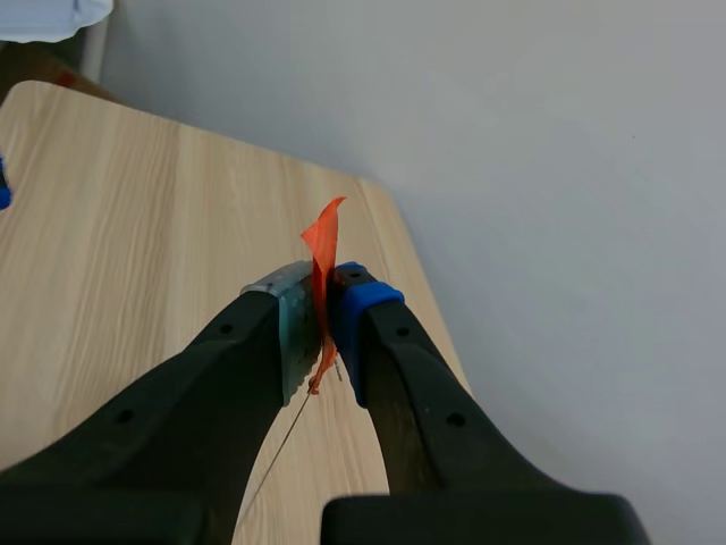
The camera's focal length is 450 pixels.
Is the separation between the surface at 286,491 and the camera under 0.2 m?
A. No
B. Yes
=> A
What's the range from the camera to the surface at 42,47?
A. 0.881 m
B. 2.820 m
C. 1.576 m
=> A
